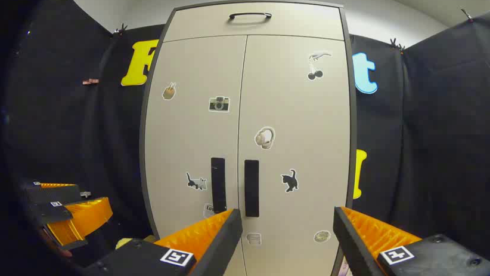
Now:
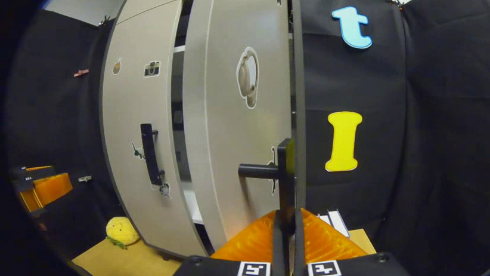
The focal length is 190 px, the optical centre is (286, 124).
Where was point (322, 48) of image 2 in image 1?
hidden
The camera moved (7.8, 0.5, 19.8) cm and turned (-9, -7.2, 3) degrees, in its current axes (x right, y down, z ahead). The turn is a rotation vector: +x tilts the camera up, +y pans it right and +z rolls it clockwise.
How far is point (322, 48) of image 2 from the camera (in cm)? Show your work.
Same point in image 1: hidden, so can't triangulate
Depth ~ 26.3 cm
